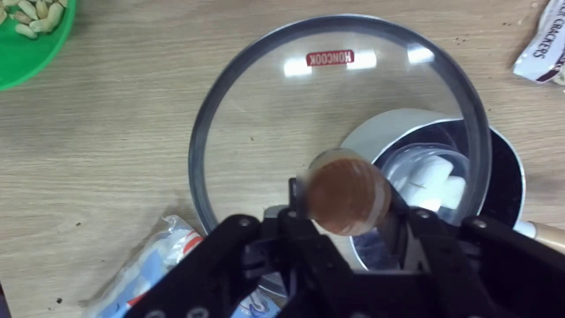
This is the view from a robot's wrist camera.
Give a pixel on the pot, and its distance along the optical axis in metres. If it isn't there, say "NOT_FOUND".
(503, 181), 0.290 m
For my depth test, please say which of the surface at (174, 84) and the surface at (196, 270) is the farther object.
Probably the surface at (174, 84).
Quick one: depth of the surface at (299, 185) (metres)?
Roughly 0.154 m from the viewpoint.
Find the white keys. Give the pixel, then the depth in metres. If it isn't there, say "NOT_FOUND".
NOT_FOUND
